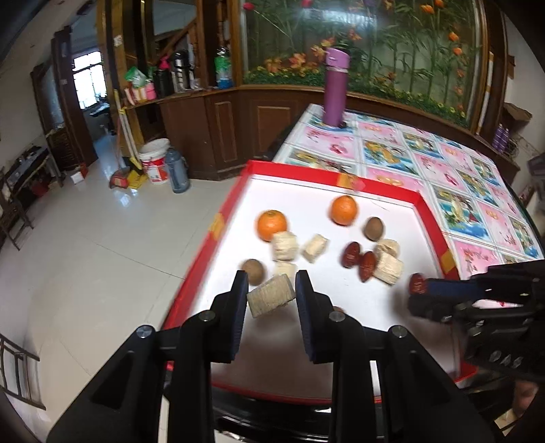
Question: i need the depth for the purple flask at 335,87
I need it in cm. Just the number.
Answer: 43.5

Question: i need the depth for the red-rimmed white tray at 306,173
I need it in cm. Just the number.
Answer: 27.7

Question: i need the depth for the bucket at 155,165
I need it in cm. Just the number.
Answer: 151.6

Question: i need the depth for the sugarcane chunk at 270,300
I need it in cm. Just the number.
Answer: 10.5

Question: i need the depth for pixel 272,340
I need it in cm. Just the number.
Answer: 14.4

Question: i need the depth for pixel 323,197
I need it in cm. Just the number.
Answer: 27.0

